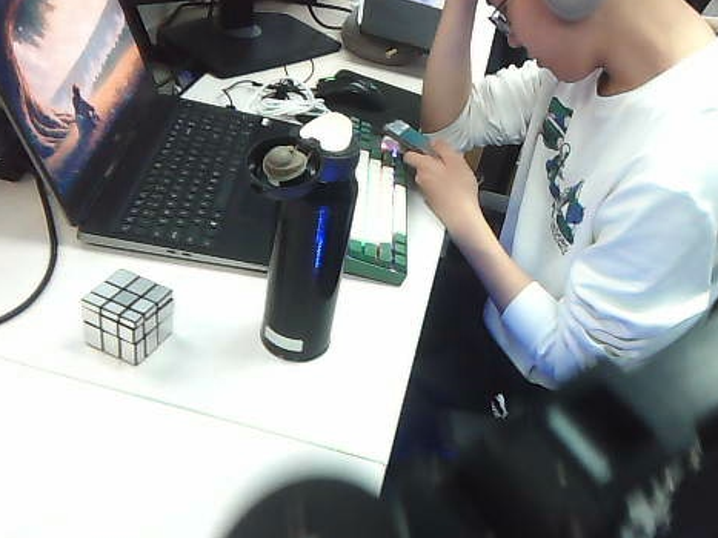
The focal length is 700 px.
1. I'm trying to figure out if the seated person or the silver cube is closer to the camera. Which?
The silver cube
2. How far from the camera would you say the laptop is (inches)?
Approx. 38.4 in
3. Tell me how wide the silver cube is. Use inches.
Approx. 3.5 in
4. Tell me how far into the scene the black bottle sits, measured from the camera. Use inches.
Approx. 25.6 in
